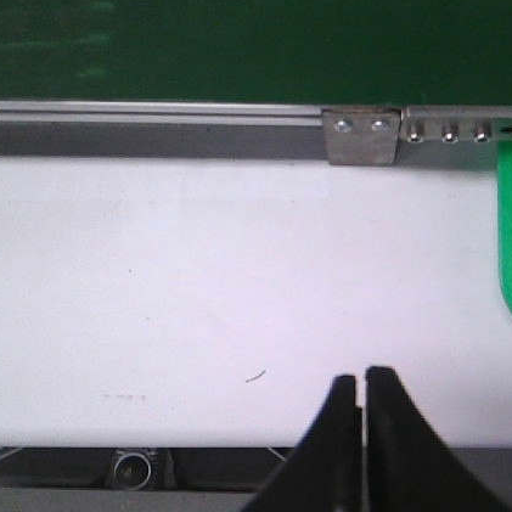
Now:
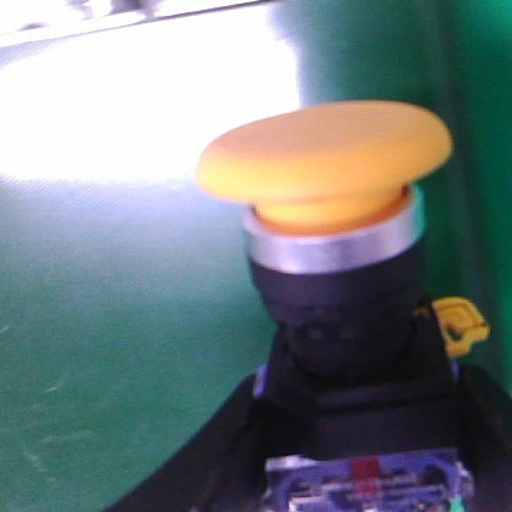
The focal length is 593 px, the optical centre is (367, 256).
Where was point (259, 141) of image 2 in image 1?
out of view
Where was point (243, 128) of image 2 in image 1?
out of view
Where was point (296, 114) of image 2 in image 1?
out of view
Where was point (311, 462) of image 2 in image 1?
moved
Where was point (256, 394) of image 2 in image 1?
on the gripper
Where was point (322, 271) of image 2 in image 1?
out of view
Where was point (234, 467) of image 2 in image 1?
on the gripper
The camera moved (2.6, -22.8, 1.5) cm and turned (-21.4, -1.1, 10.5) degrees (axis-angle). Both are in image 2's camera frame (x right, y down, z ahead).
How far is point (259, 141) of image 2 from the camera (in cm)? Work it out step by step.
In image 1: out of view, so can't triangulate
Estimated depth ≈ 9.6 cm
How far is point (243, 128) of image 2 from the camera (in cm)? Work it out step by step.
In image 1: out of view, so can't triangulate
Estimated depth ≈ 10.3 cm
